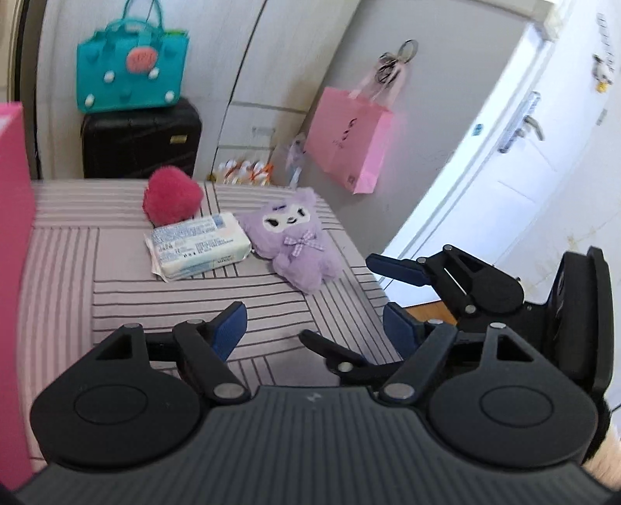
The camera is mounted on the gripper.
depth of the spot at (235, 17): 68 centimetres
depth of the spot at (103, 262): 19 centimetres
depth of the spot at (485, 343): 8 centimetres
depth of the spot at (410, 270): 22 centimetres
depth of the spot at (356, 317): 26 centimetres
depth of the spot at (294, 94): 102 centimetres
